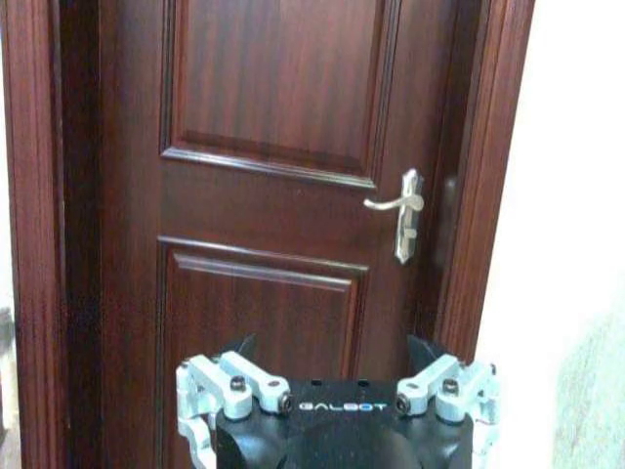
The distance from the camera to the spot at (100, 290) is 67.7 cm.
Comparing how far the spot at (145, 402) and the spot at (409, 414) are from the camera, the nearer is the spot at (409, 414).
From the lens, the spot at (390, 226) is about 67.4 cm away.
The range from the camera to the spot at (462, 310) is 58.8 cm.
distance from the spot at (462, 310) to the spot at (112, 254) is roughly 71.3 cm
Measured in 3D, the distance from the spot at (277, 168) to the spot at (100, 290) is 42.9 cm.
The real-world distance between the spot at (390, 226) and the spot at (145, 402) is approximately 62.7 cm.
